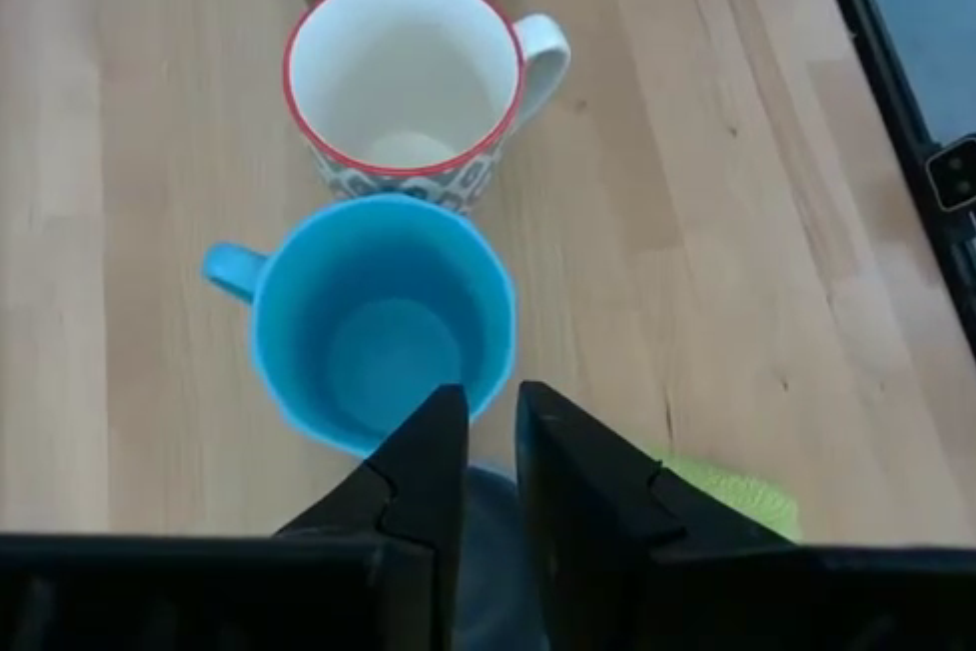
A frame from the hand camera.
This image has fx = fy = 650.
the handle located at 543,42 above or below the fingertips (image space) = above
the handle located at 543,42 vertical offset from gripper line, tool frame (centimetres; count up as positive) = +6.3
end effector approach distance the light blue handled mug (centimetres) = 18.2
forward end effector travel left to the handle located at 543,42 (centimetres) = 16.6
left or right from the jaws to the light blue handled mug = left
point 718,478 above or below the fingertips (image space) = below
